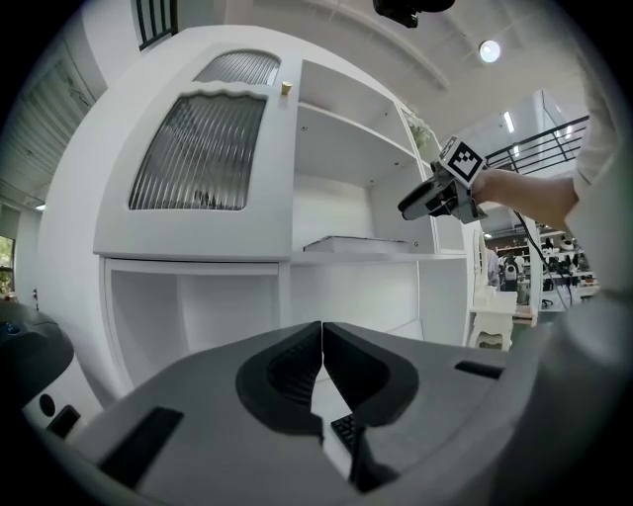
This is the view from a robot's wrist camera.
The distance between the lens and the spot at 289,332 is 88 millimeters.
The picture puts the spot at 315,316 at a depth of 451 millimeters.
The distance between the lens and the spot at 203,210 is 150 millimeters.
